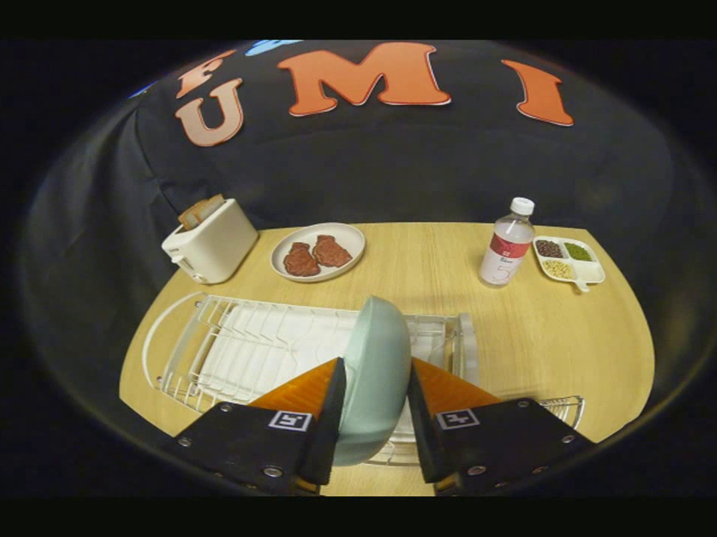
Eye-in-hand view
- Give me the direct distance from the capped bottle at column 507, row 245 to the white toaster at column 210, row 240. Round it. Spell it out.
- Twenty inches
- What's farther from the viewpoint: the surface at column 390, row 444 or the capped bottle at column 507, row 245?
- The capped bottle at column 507, row 245
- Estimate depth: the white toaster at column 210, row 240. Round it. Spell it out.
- Sixteen inches
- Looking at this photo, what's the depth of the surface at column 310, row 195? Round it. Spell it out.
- Twenty-one inches
